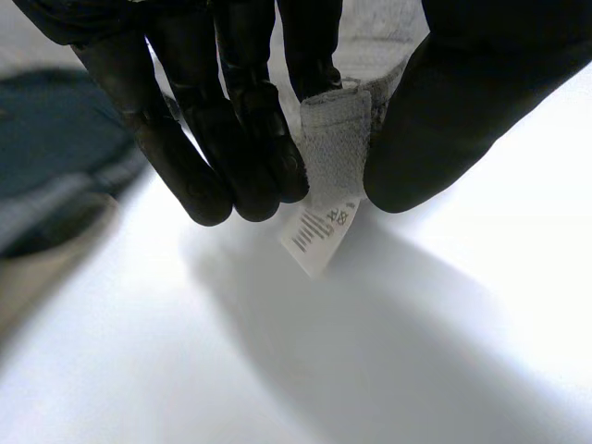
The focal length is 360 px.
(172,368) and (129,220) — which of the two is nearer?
(172,368)

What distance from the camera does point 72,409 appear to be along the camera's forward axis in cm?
21.0

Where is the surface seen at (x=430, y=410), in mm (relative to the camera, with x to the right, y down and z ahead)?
(62, 86, 167)

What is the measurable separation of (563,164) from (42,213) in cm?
33.9

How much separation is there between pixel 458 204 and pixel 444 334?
0.254ft

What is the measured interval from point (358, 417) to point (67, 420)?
0.548 feet

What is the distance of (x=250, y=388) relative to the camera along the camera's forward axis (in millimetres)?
192

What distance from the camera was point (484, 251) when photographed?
19.7cm

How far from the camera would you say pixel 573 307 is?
6.87 inches

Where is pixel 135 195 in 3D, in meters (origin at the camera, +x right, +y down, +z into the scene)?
(-0.124, -0.023, 0.278)

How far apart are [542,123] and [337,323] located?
0.18 m

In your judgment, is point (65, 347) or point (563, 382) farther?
point (65, 347)

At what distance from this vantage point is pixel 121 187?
28.3 cm

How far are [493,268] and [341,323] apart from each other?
8.6 centimetres

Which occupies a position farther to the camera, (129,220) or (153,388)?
(129,220)

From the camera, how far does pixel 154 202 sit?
0.27 m

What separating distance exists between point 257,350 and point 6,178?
8.61 inches

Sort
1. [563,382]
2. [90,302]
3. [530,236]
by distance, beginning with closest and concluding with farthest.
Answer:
1. [563,382]
2. [530,236]
3. [90,302]

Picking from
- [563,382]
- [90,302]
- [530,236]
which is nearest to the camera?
[563,382]

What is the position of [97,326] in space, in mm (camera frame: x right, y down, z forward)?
(-128, 65, 232)

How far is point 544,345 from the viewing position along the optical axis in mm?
169

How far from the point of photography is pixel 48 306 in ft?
0.81

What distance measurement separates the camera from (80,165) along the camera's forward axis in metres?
0.28
